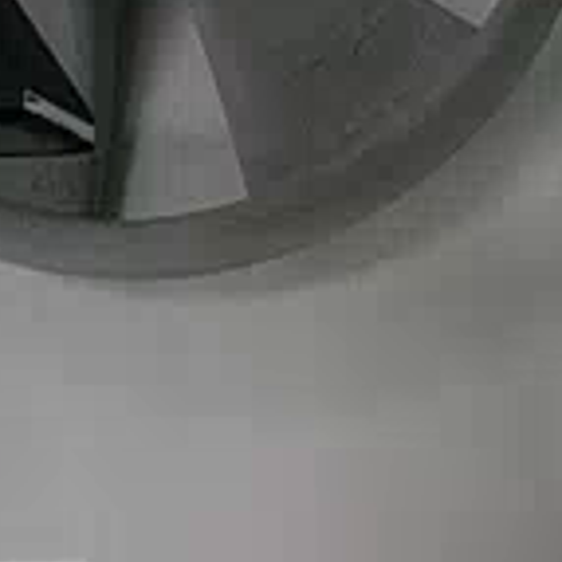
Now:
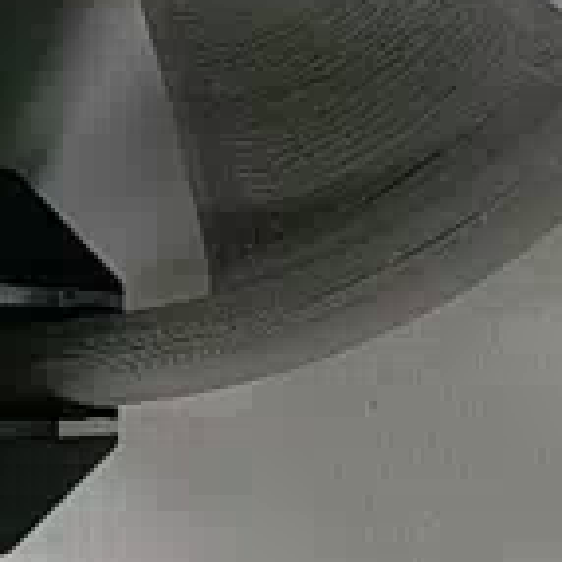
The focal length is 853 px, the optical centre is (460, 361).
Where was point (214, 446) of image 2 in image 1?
[253, 303]
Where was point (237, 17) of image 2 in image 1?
[262, 24]
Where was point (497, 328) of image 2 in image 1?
[437, 222]
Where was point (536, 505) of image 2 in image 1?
[464, 339]
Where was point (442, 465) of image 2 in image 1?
[401, 314]
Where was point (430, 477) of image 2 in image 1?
[394, 322]
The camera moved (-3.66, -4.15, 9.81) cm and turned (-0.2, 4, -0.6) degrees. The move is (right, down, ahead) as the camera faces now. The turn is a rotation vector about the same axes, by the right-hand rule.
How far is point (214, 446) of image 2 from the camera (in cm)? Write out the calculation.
Match in image 1: (253, 303)
Lens distortion: small
Corrected for the turn = (253, 303) rotated by (0.2, -4, 0.6) degrees = (189, 296)
Shift in y = 296 - 446 = -150 px
Pixels from centre = 296 - 361 = -65 px
Depth = (focal length · move down - pixels from centre · move ahead) / shift = (853 · (-4.15) - (-65) · 9.81) / (-150) = (-3539.95 - (-637.65)) / (-150) = -2902.3 / (-150) = 19.3 cm
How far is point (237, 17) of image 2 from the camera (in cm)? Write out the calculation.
Match in image 1: (262, 24)
Lens distortion: small
Corrected for the turn = (262, 24) rotated by (0.2, -4, 0.6) degrees = (201, 12)
Shift in x = 201 - 237 = -36 px
Pixels from centre = 201 - 460 = -259 px
Depth = (focal length · move right - pixels from centre · move ahead) / shift = (853 · (-3.66) - (-259) · 9.81) / (-36) = (-3121.98 - (-2540.79)) / (-36) = -581.19 / (-36) = 16.1 cm
